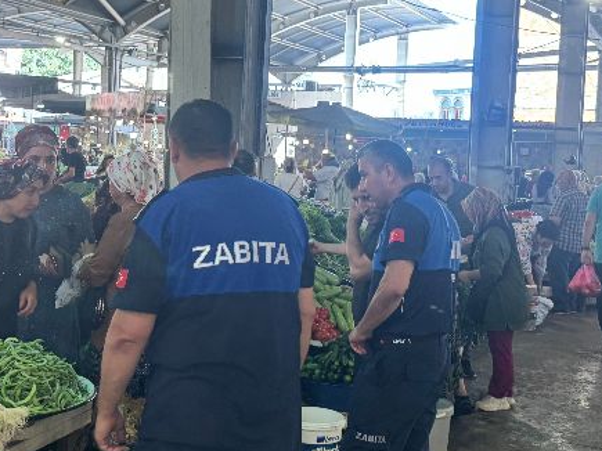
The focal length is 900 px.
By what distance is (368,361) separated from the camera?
151 inches

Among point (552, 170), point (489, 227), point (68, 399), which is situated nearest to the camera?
point (68, 399)

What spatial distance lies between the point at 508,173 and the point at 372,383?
9.39 metres

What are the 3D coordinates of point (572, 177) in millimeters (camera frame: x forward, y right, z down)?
(10771, 3195, -567)

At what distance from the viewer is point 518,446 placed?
613cm

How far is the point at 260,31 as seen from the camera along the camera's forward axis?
4690mm

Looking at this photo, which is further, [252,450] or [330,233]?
[330,233]

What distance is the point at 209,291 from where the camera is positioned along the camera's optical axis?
104 inches

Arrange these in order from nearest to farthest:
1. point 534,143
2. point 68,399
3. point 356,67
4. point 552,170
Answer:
point 68,399 < point 552,170 < point 534,143 < point 356,67

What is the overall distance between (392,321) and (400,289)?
15cm

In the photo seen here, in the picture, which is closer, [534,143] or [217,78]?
[217,78]

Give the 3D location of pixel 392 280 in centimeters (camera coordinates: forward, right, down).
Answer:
(380, 38, 23)

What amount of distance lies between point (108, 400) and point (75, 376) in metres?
1.01

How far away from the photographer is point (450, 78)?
145 ft

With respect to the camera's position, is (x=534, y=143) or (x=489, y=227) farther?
(x=534, y=143)

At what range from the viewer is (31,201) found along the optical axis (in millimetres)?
4149

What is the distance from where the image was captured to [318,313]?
18.7ft

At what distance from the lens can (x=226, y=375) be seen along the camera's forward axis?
2634 mm

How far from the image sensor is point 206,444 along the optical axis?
2.60 m

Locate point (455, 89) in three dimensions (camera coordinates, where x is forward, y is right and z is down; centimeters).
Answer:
(4312, 736, -651)

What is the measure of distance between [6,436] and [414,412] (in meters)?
1.63

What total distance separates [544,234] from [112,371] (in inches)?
364

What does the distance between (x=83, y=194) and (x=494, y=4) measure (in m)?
6.78
